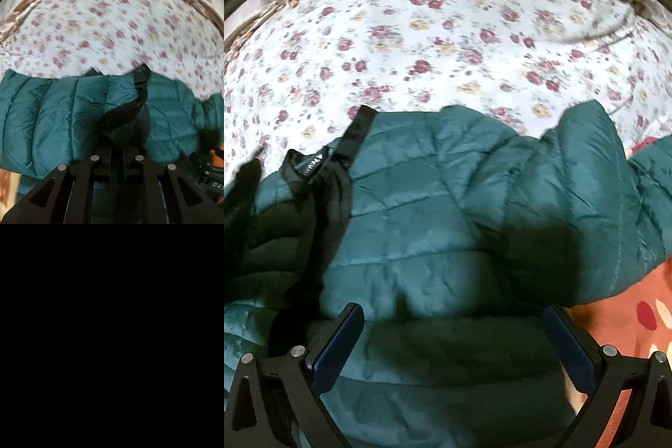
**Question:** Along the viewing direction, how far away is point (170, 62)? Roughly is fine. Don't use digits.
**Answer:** twenty-nine centimetres

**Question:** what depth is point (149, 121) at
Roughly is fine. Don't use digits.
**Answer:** twenty-two centimetres

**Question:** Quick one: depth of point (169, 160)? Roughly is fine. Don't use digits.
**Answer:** seventeen centimetres

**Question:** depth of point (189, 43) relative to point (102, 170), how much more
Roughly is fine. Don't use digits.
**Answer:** twenty centimetres

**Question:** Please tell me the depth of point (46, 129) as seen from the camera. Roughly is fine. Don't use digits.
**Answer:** twelve centimetres

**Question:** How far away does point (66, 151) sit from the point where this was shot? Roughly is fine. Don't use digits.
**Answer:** eleven centimetres

